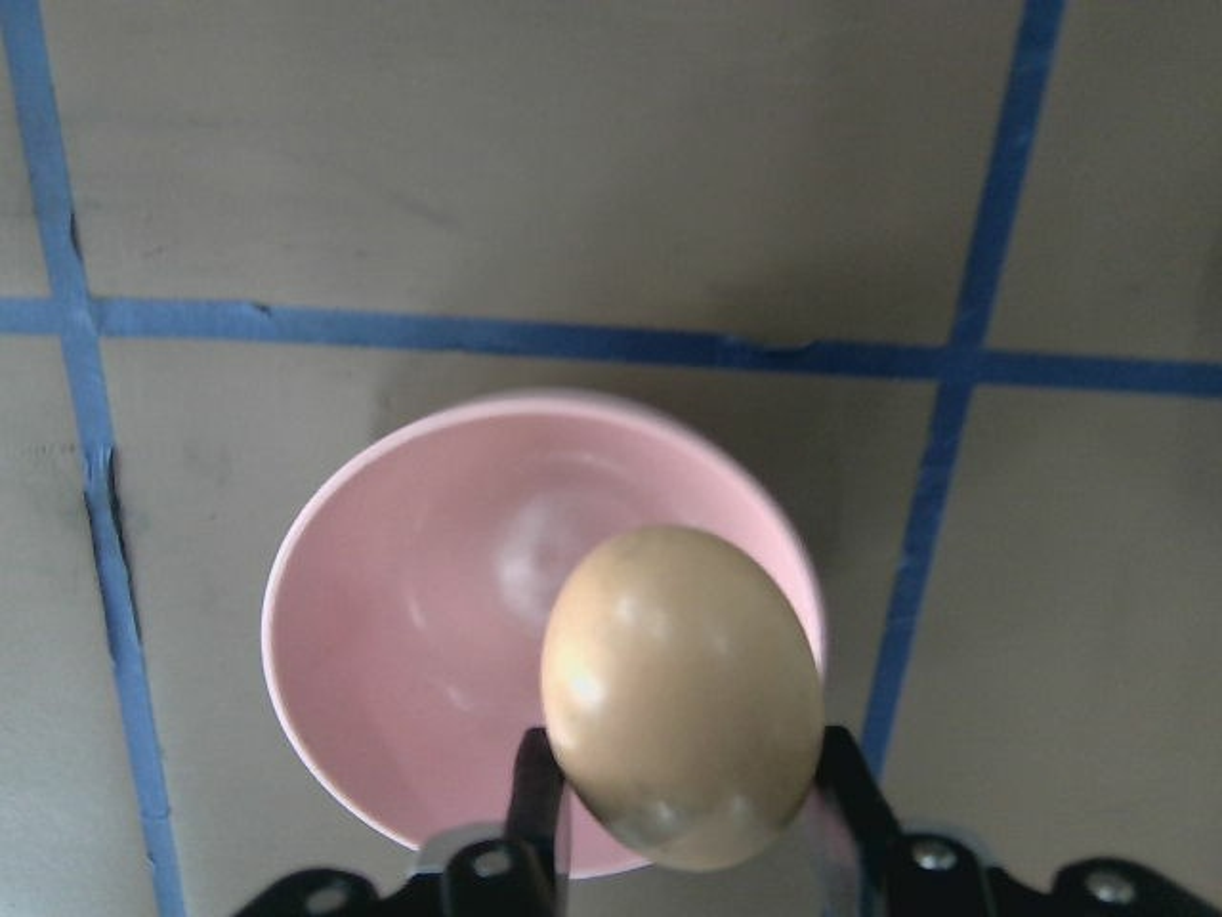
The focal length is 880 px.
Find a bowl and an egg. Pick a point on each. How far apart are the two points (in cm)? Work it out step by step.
Bowl: pixel (422, 568), depth ≈ 24.5 cm
Egg: pixel (680, 686), depth ≈ 13.5 cm
Offset across the image ≈ 6.4 cm
Depth offset = 24.5 - 13.5 = 11.0 cm
Total distance = sqrt(offset across the image^2 + depth offset^2) = sqrt(6.4^2 + 11.0^2) = 12.7 cm
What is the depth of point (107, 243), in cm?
22.6
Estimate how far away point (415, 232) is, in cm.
22.5
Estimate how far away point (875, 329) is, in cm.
23.5
